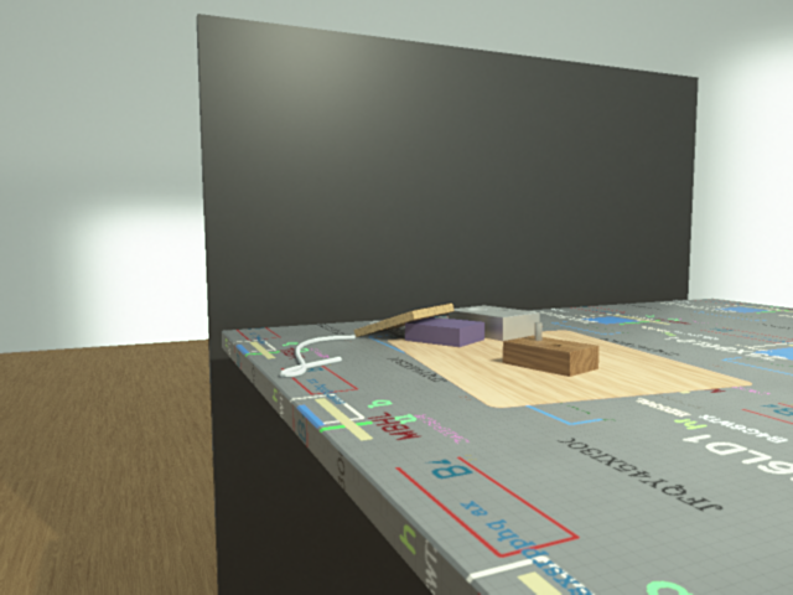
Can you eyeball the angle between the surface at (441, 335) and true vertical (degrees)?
0
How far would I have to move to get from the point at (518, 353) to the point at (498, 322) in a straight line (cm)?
17.2
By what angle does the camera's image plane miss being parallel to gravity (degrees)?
6
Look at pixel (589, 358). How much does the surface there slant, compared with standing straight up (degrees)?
0
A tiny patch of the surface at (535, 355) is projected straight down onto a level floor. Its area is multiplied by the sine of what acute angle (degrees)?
0
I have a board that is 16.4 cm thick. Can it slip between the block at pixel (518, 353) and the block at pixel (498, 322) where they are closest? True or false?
False
